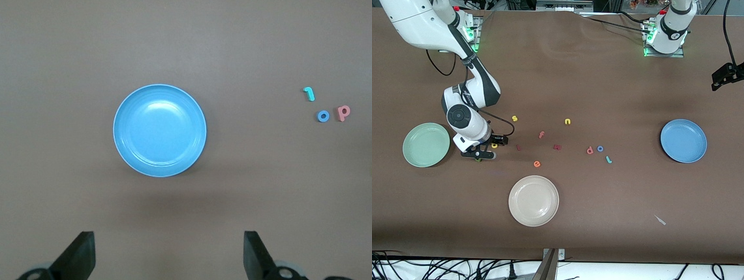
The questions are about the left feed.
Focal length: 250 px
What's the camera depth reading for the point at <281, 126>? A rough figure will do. 559 mm
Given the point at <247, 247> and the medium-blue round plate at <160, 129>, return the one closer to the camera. the point at <247, 247>
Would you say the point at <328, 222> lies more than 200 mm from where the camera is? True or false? true
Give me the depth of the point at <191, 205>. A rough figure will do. 582 mm
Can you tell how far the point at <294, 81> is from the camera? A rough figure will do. 546 mm
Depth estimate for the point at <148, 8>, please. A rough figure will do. 526 mm
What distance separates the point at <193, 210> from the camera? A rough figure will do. 584 mm
